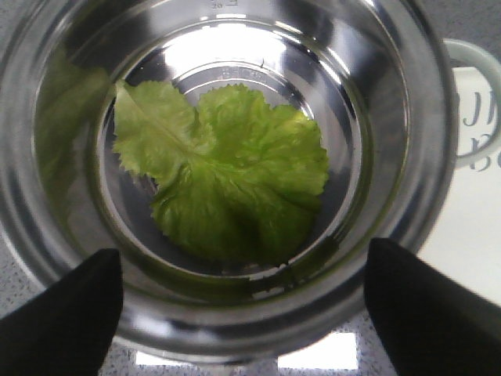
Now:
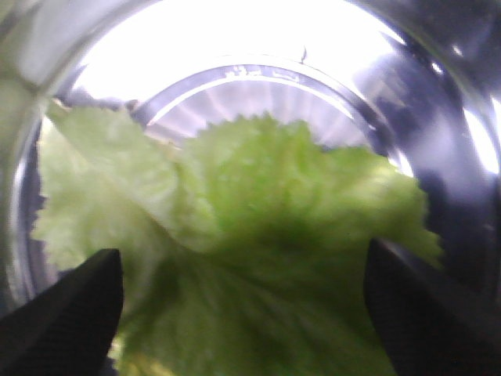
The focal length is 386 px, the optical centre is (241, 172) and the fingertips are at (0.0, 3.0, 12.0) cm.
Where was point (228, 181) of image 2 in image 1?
[221, 115]
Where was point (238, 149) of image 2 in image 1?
[227, 100]
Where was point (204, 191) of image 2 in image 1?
[209, 119]
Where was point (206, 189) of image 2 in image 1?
[210, 118]
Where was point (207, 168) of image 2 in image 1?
[211, 107]
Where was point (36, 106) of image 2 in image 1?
[115, 86]
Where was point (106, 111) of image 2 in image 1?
[160, 82]
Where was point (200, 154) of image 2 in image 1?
[208, 100]
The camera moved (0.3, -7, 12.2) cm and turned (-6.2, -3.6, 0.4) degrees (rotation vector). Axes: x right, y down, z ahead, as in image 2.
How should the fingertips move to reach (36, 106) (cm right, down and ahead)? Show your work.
Same point in image 1: (115, 86)
Lens distortion: small
With the camera's turn undone = (115, 86) rotated by (6.2, 3.6, -0.4) degrees = (137, 44)
Shift in x = 137 - 36 = 101 px
Pixels from centre = 137 - 241 = -104 px
Depth = (focal length * move right - pixels from centre * move ahead) / shift = (386 * 0.3 - (-104) * 12.2) / 101 = (115.8 - (-1268.8)) / 101 = 1384.6 / 101 = 13.7 cm
Right of the camera = (x - centre x) * depth / focal length = (36 - 241) * 13.7 / 386 = -7.3 cm
Down from the camera = (y - centre y) * depth / focal length = (106 - 172) * 13.7 / 386 = -2.3 cm
From the fingertips = (right, down, depth) - fingertips = (-7.3, -2.3, 13.7) - (0.0, 3.0, 12.0) = (-7.3, -5.3, 1.7) cm
Would the fingertips close on that exact spot? no
